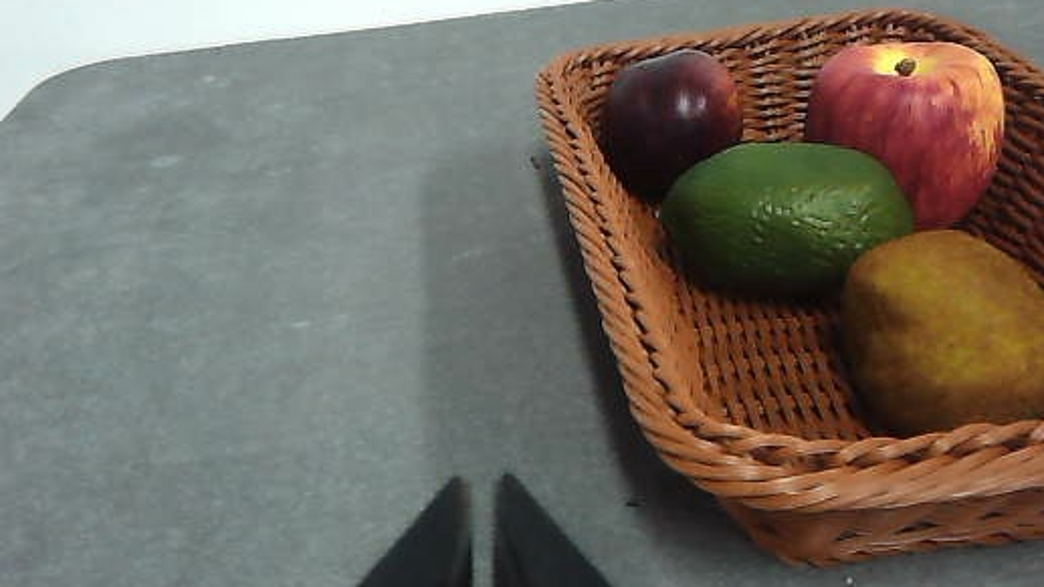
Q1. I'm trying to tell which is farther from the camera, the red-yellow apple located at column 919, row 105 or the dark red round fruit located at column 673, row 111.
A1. the dark red round fruit

